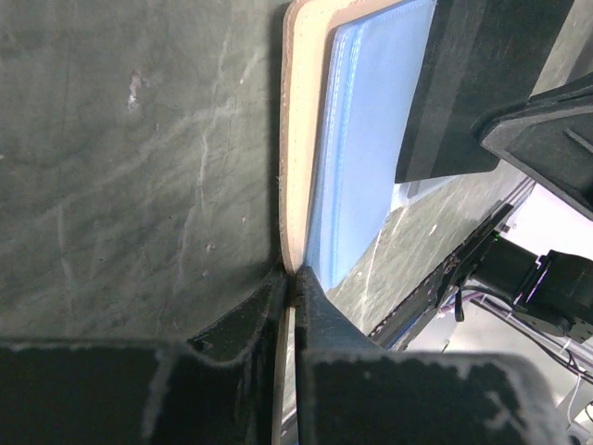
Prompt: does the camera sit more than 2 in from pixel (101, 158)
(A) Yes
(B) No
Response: A

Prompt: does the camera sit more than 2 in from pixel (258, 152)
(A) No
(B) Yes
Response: B

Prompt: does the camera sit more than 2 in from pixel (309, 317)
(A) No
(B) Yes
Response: B

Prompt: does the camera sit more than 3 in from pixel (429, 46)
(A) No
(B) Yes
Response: B

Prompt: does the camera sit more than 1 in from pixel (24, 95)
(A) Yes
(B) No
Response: A

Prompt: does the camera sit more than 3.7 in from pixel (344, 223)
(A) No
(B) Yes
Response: B

